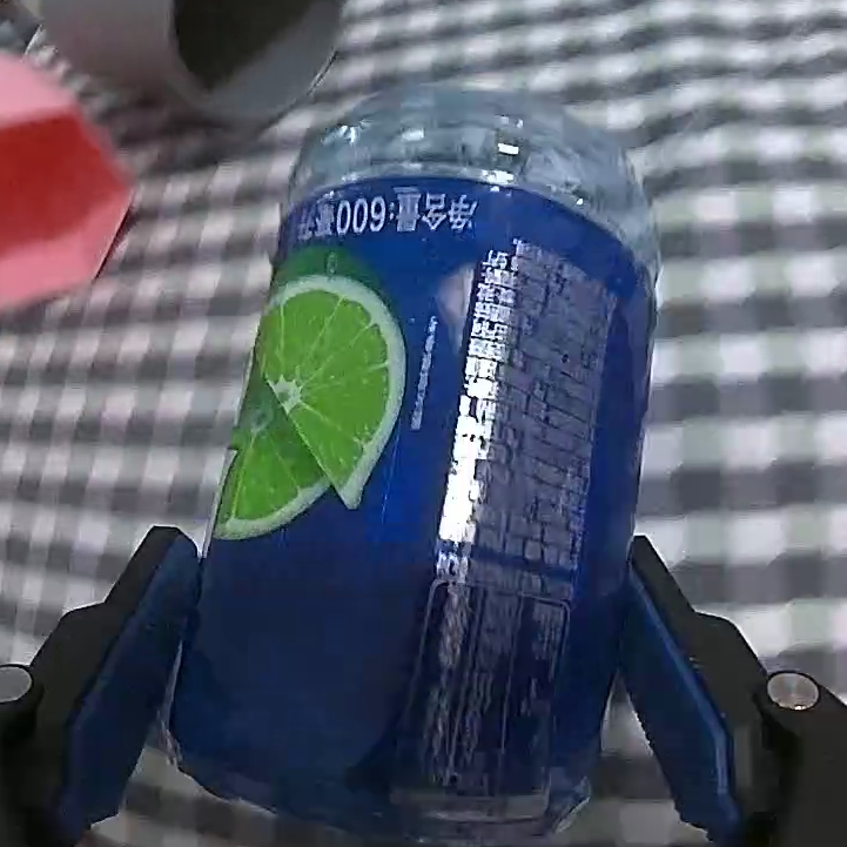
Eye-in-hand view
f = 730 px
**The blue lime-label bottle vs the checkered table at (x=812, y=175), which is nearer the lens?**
Should be the blue lime-label bottle.

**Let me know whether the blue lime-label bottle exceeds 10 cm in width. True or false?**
False

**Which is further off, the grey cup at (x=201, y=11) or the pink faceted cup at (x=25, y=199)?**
My answer is the grey cup.

